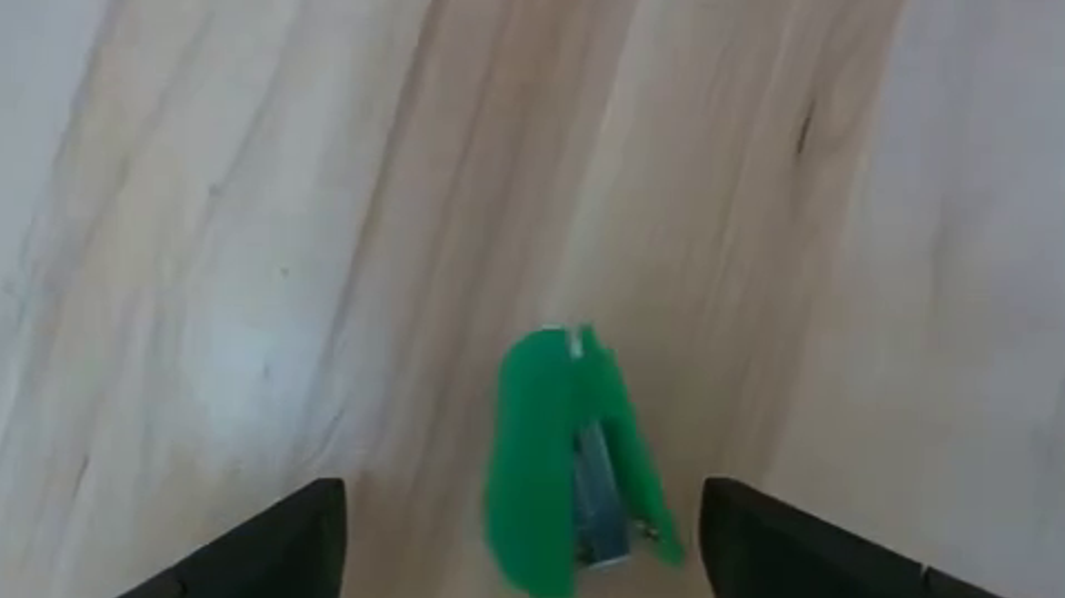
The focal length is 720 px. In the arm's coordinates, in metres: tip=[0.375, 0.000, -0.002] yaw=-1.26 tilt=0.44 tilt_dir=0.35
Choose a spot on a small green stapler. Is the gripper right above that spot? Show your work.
Small green stapler: pixel (570, 465)
Where the gripper would land: (529, 508)
Offset right in the image ≈ 0.005 m
Offset up in the image ≈ 0.007 m
Image right, in the arm's axes = (cos(yaw), sin(yaw)) = (cos(-1.26), sin(-1.26)) = (0.306, -0.952)
Image up, in the arm's axes = (-sin(yaw), cos(yaw)) = (0.952, 0.306)
Move = offset right · image right + offset up · image up = 0.005 · (0.306, -0.952) + 0.007 · (0.952, 0.306) = (0.008, -0.003) m
Target = tip + move = (0.375, 0.000) + (0.008, -0.003) = (0.383, -0.003) m
Length of the move = √(0.008² + (-0.003)²) = 0.009 m
Lined up (within 0.02 m)? 0.009 < 0.02, so yes
